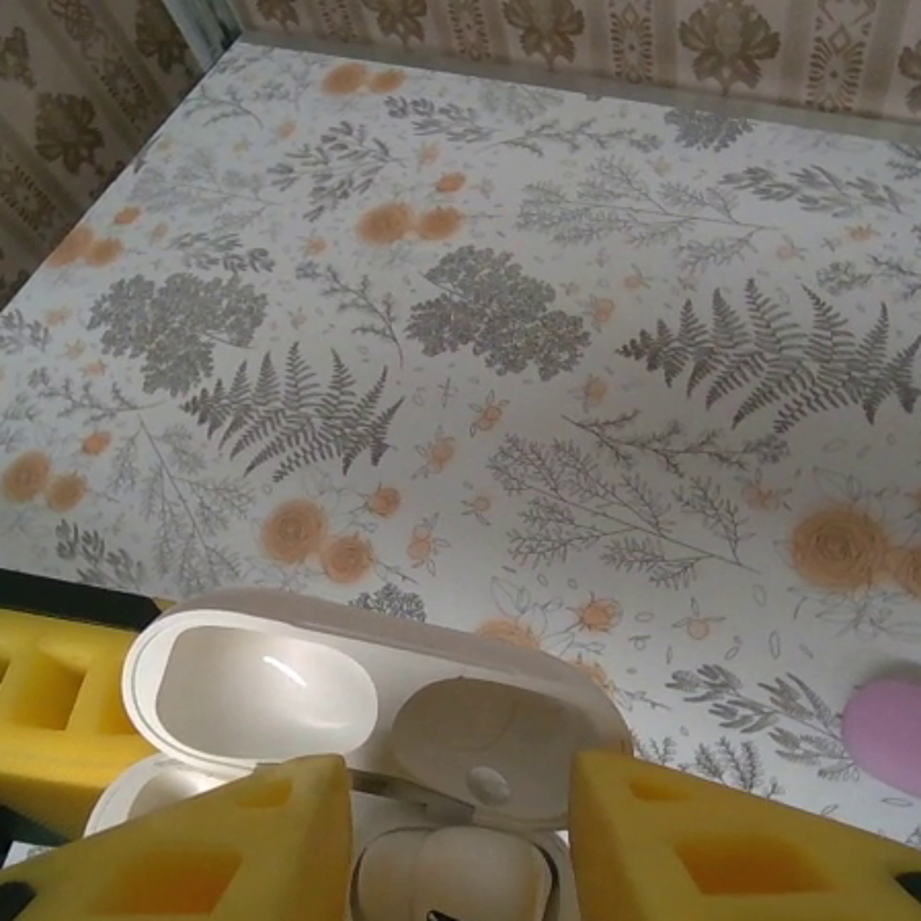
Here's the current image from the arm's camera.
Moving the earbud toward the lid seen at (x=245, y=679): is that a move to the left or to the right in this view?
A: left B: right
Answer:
A
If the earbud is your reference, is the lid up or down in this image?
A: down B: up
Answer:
B
